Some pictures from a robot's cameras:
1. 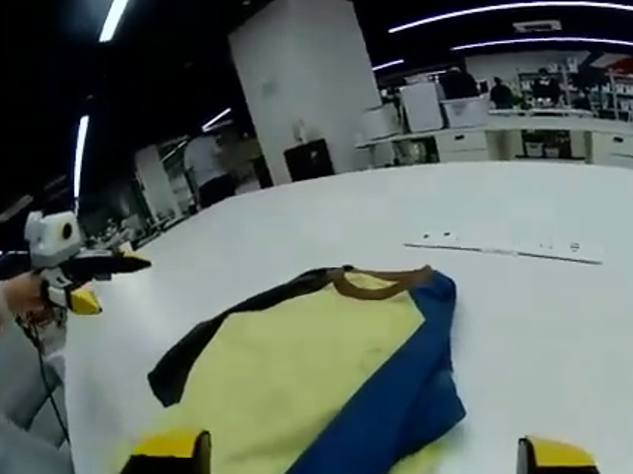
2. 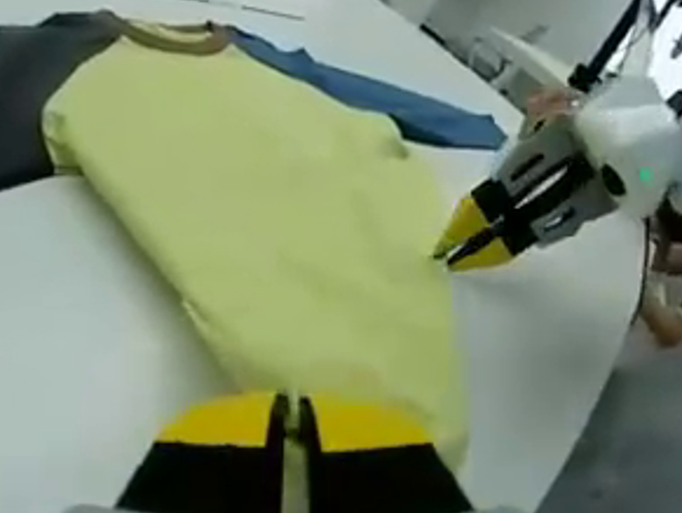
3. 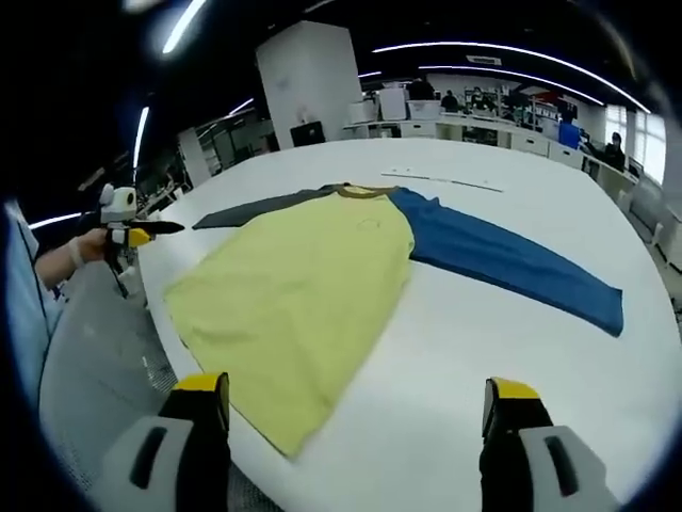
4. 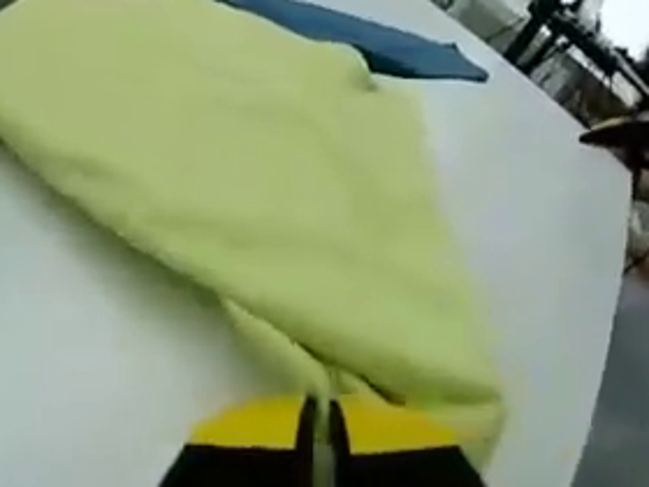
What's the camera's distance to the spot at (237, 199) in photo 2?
Looks like 278 mm.
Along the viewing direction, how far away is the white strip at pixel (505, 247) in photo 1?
Roughly 367 mm from the viewpoint.
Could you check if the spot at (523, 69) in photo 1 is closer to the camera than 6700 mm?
Yes
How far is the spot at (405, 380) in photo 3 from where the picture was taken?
151 mm, roughly.
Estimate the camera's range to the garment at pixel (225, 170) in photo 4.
It's roughly 218 mm from the lens.
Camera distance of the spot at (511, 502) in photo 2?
It's about 228 mm away.
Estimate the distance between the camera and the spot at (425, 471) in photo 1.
About 142 mm.
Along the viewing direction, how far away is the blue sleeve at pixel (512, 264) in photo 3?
About 210 mm.
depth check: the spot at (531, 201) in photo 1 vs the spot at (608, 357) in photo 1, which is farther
It's the spot at (531, 201) in photo 1.
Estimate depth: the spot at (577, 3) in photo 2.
Maybe 3849 mm.
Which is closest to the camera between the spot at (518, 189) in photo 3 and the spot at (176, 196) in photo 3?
The spot at (518, 189) in photo 3 is nearer the lens.
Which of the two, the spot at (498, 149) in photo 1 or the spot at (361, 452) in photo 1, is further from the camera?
The farther one is the spot at (498, 149) in photo 1.
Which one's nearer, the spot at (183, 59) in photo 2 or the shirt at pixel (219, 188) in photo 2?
The shirt at pixel (219, 188) in photo 2 is closest.
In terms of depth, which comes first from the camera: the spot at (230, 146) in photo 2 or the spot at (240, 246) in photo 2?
The closer one is the spot at (240, 246) in photo 2.
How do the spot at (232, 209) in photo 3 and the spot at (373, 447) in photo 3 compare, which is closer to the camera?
That would be the spot at (373, 447) in photo 3.
